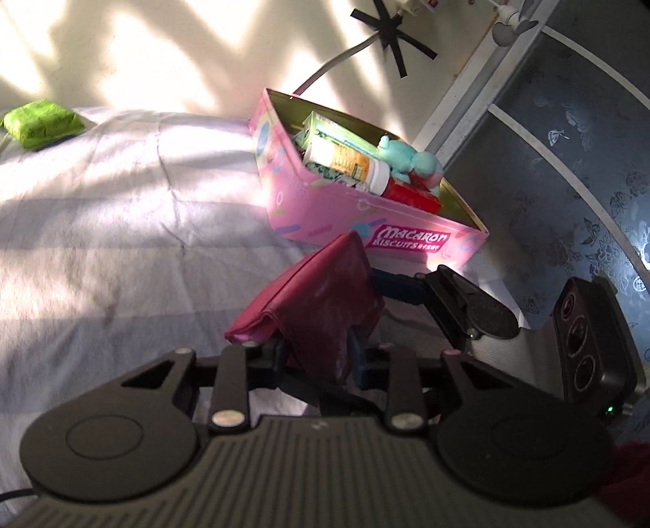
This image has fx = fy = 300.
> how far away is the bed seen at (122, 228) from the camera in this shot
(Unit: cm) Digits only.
20.7
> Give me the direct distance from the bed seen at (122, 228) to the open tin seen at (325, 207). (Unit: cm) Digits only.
17.7
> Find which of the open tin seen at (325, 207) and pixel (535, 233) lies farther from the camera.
pixel (535, 233)
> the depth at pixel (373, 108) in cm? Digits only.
57.6
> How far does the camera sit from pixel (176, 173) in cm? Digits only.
28.3
